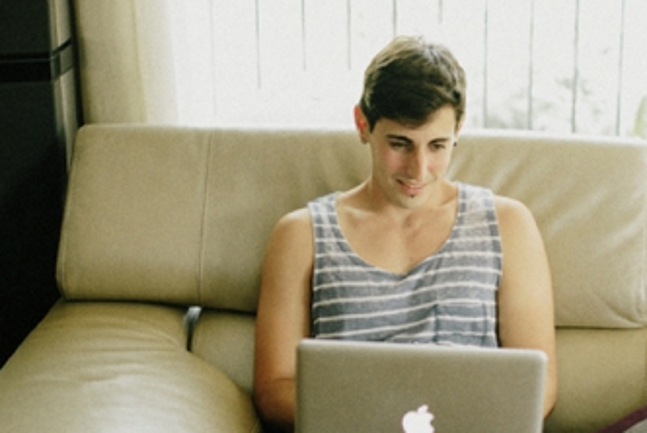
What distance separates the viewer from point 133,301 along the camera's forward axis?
6.98 ft

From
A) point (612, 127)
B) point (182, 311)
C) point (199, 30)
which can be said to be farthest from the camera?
point (612, 127)

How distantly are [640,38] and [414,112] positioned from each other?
256 cm

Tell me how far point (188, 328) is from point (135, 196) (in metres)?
0.27

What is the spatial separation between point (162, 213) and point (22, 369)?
0.39 meters

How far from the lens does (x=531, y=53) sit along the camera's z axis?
4.01m

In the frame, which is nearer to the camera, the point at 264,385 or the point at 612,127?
the point at 264,385

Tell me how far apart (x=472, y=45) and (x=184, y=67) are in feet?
5.72

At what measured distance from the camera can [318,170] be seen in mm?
2073

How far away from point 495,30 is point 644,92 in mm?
583

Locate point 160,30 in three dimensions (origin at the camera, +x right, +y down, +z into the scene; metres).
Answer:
(-0.35, -0.41, 2.49)

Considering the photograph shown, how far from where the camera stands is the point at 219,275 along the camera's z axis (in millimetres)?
2062

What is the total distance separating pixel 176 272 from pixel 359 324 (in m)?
0.44

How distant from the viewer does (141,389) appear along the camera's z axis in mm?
1830

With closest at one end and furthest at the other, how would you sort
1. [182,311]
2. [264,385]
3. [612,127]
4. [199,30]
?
[264,385] → [182,311] → [199,30] → [612,127]

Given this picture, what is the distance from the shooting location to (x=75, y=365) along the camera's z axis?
6.19ft

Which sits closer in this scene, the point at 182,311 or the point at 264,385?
the point at 264,385

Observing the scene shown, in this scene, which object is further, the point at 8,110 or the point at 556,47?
the point at 556,47

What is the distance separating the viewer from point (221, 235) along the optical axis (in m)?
2.07

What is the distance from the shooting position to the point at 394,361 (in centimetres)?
138

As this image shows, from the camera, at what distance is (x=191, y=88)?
104 inches

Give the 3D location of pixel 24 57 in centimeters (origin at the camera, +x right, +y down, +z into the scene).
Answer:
(-59, -32, 229)

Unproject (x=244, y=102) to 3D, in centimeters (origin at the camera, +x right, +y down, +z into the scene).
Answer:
(-28, -41, 408)
